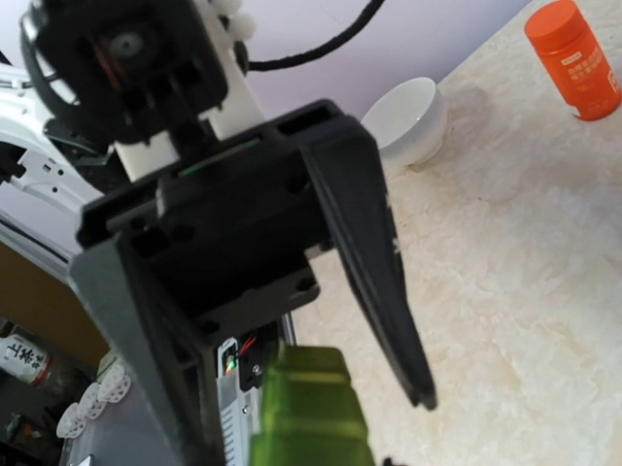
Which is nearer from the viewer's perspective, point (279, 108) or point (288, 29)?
point (288, 29)

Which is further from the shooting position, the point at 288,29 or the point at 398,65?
the point at 398,65

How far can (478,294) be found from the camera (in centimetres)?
41.1

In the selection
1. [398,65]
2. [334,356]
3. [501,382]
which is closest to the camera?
[334,356]

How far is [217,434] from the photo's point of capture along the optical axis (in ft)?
0.45

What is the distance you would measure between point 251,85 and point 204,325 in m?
0.57

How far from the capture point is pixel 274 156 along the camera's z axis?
147 millimetres

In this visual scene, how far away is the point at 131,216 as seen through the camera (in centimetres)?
15.6

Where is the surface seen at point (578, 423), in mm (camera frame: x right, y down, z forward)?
(176, 123, 284)

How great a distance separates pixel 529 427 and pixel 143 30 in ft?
1.08

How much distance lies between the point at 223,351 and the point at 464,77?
49.7cm

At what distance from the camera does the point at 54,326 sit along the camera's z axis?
98.9 cm

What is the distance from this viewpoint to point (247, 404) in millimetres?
541

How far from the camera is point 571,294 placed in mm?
344

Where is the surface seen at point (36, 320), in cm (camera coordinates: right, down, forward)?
(-57.7, 18.7, 97.4)

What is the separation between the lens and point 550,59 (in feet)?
1.29

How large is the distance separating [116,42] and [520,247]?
0.38 m

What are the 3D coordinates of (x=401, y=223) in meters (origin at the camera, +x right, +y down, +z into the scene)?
(0.107, -0.011, 0.548)

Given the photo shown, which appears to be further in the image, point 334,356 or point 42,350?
point 42,350

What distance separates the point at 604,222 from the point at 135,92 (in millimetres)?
369

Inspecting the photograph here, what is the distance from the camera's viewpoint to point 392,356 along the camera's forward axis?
0.12 meters

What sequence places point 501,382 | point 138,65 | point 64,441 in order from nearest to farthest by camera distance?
point 138,65 → point 501,382 → point 64,441

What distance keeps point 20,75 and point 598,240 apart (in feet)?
1.49
